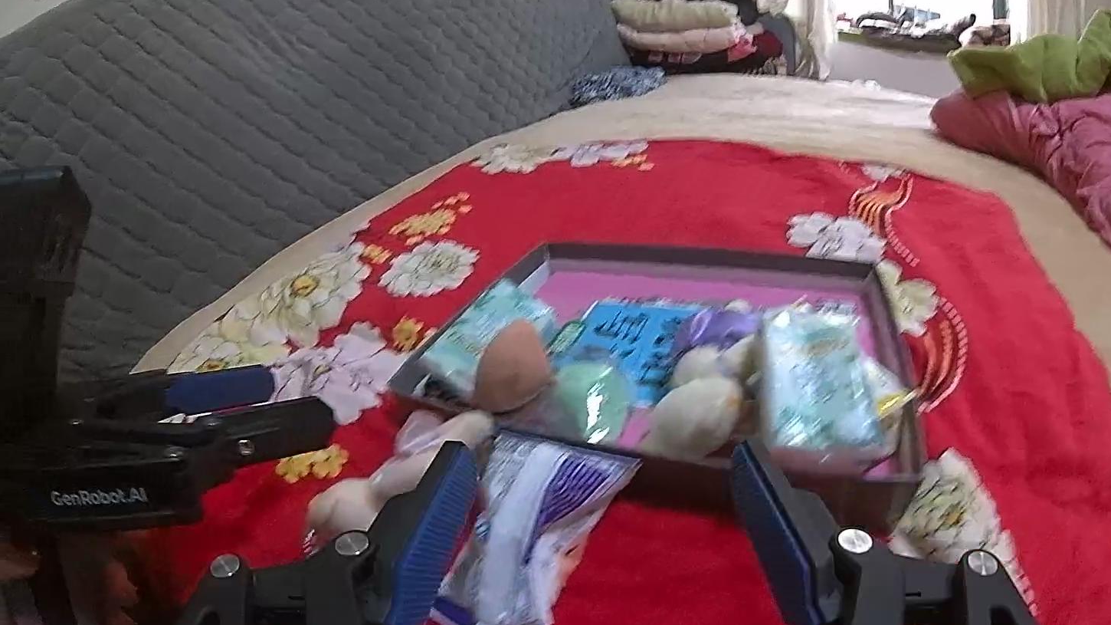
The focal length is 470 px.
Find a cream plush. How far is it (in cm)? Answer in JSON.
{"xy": [699, 409], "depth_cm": 21.6}
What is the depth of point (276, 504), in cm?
22.4
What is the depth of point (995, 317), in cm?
29.5
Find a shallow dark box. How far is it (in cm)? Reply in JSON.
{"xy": [887, 317], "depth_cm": 28.7}
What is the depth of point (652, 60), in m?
1.722
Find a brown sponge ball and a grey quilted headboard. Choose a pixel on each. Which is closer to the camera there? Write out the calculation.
Brown sponge ball: at (512, 367), depth: about 24.1 cm
Grey quilted headboard: at (267, 80), depth: about 52.1 cm
Compare the depths: 24.1 < 52.1
Closer to the camera: brown sponge ball
